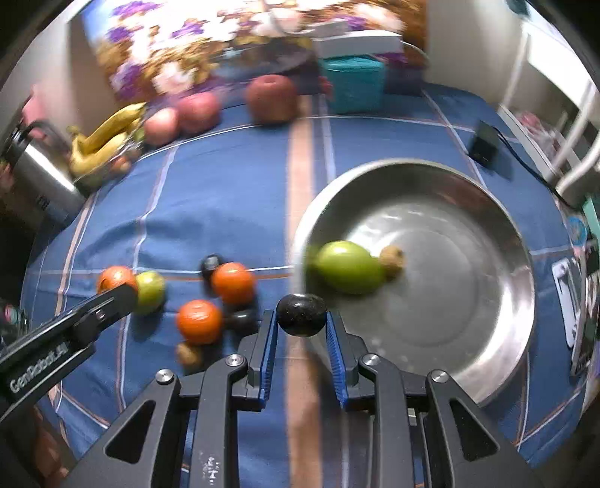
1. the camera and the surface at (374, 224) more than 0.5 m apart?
Nope.
